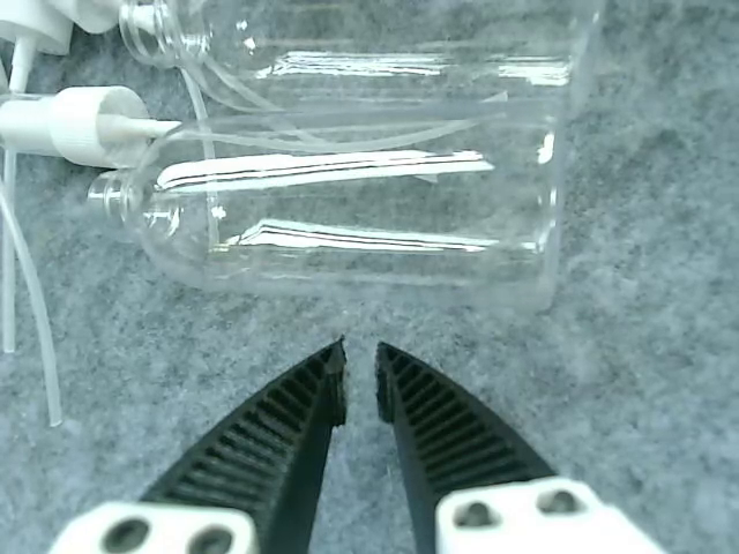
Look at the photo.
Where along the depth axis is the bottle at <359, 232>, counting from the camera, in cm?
13.5 centimetres
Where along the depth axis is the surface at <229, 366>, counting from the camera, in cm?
14.4 centimetres
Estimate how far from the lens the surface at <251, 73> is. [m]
0.145 metres
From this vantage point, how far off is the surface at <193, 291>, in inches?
5.8 inches
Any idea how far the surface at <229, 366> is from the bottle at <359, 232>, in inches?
2.0 inches
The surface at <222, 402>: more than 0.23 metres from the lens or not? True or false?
false
